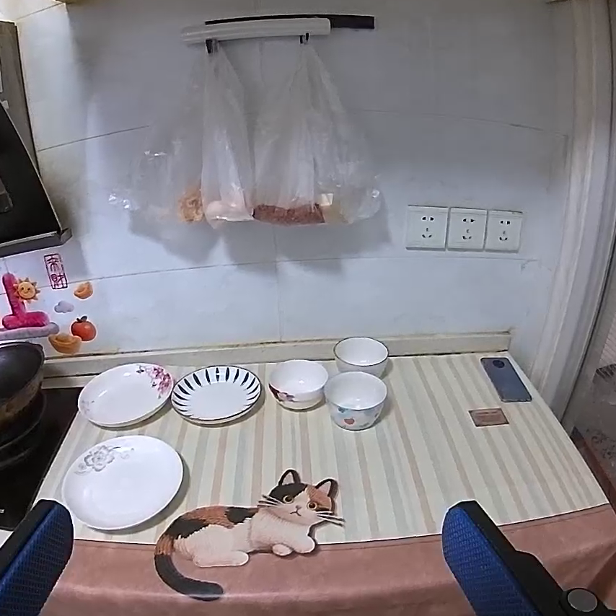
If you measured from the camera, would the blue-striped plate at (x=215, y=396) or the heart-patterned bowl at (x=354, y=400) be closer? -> the heart-patterned bowl
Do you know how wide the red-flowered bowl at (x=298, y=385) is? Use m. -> 0.116 meters
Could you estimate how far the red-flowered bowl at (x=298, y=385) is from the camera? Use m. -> 0.912 meters
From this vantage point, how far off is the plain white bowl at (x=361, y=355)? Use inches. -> 37.1 inches
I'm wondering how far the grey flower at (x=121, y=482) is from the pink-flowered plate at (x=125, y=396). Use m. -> 0.264 meters
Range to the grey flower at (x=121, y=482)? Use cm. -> 76.5 centimeters
